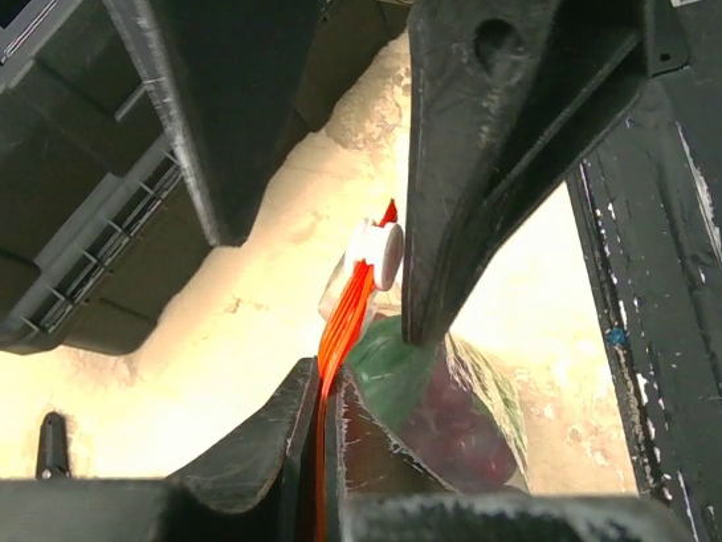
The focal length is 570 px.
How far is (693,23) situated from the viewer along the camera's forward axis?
0.394m

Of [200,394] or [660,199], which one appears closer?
[660,199]

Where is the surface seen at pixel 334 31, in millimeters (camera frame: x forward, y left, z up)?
(428, 20, 179)

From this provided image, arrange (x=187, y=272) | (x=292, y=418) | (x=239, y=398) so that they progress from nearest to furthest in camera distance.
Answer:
(x=292, y=418)
(x=239, y=398)
(x=187, y=272)

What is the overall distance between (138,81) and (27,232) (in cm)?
11.0

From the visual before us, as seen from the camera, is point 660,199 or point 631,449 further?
point 660,199

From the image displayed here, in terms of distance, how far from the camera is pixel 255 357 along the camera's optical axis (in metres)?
0.424

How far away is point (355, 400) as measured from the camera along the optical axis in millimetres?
111

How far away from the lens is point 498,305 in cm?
37.9

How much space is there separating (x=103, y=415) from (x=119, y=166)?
21.4 centimetres

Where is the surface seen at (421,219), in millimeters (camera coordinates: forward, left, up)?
(108, -11, 10)

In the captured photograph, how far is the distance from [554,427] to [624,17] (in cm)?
28.6

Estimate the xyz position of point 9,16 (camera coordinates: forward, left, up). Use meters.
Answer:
(0.318, 0.197, 0.143)

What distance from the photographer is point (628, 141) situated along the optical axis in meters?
0.382

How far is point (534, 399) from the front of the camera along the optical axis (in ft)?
1.153

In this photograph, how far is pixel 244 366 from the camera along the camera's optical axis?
16.68 inches

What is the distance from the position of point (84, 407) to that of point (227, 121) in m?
0.396

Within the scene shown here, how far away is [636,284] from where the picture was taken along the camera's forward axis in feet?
1.155

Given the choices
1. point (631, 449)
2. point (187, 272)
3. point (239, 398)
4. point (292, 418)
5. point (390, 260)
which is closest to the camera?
point (292, 418)

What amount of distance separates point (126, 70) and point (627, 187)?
1.038 feet

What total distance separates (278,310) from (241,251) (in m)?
0.064

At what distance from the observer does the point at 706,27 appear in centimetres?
38.9

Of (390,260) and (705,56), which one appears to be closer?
(390,260)
